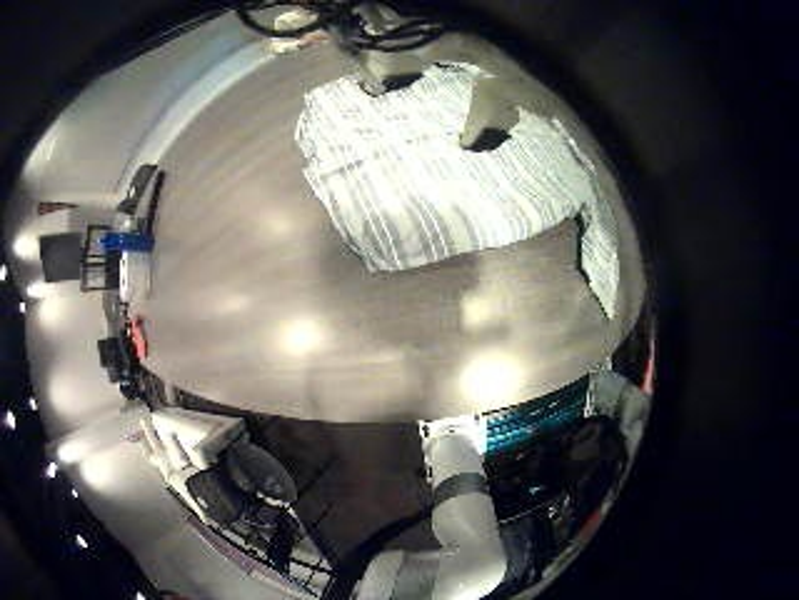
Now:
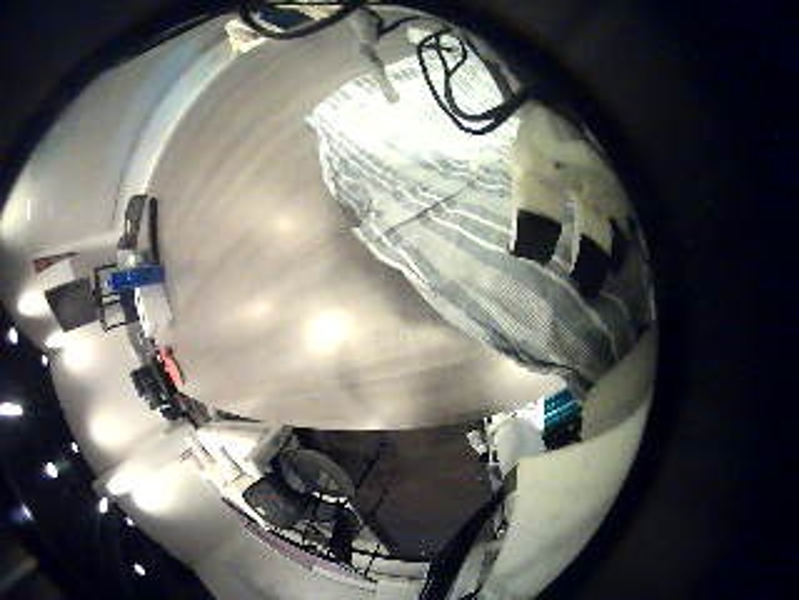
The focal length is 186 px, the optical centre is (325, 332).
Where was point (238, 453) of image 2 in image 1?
[188, 442]
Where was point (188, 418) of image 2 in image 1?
[145, 400]
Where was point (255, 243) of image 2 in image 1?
[239, 234]
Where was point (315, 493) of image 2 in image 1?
[259, 494]
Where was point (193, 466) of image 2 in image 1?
[143, 449]
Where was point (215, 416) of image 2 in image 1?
[172, 398]
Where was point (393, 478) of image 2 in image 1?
[339, 492]
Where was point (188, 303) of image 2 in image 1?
[167, 279]
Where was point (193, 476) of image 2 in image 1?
[141, 458]
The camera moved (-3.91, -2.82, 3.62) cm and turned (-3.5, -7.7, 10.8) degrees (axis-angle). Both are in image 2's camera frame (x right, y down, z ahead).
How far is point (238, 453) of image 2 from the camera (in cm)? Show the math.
In image 1: (188, 442)
Lens distortion: too large to triangulate
Estimated depth ≈ 149.9 cm
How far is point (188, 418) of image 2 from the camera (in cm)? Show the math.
In image 1: (145, 400)
Lens distortion: too large to triangulate
Estimated depth ≈ 351.3 cm
